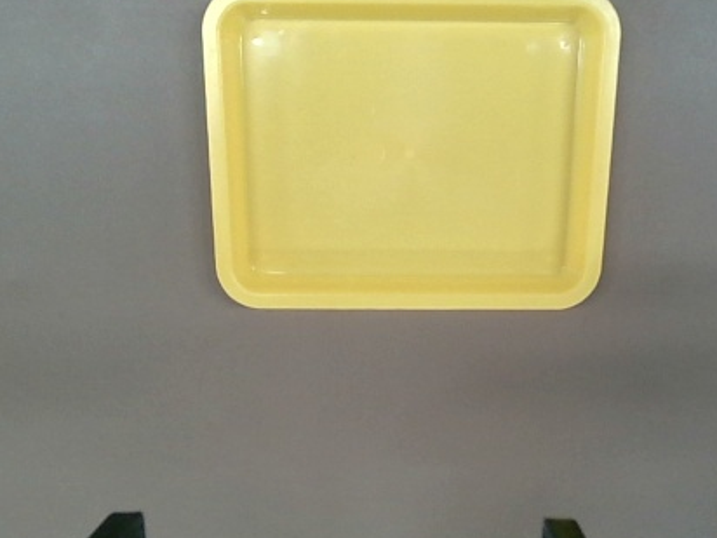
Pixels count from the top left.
more distant of the point at (524,72) / the point at (187,481): the point at (187,481)
the yellow tray located at (406,143) depth: 58.3 centimeters
depth to the point at (206,511): 67.3 centimeters
the point at (319,465) range from camera: 65.6 centimeters
the point at (265,155) observed depth: 59.1 centimeters
